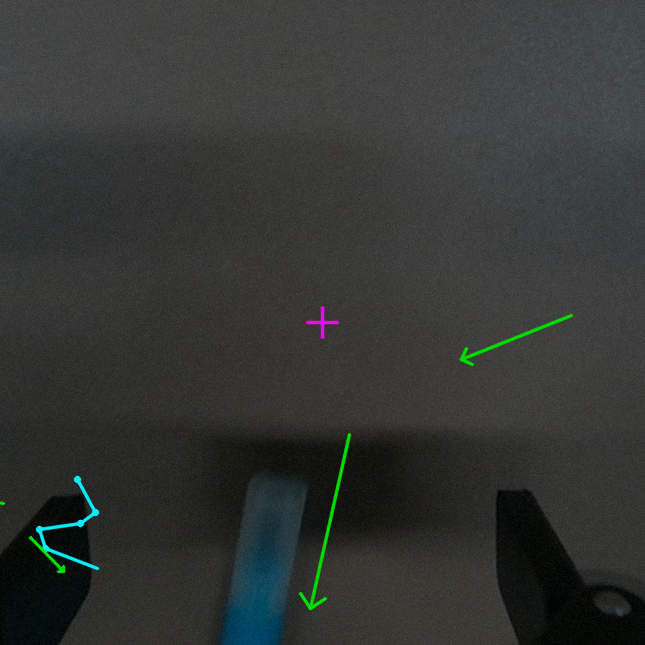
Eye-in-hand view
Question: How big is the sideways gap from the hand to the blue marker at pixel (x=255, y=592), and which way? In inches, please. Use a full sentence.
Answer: The lateral move that lines the hand up with the blue marker at pixel (x=255, y=592) is 0.4 in left.

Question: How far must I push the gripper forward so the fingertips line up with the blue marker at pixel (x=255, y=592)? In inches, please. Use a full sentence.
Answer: Projected onto the approach axis, the distance from the fingertips to the blue marker at pixel (x=255, y=592) comes to 0.4 in.

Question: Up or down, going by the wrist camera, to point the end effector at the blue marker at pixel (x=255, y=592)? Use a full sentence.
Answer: In the camera picture, the jaws need to travel toward the blue marker at pixel (x=255, y=592) by going down.

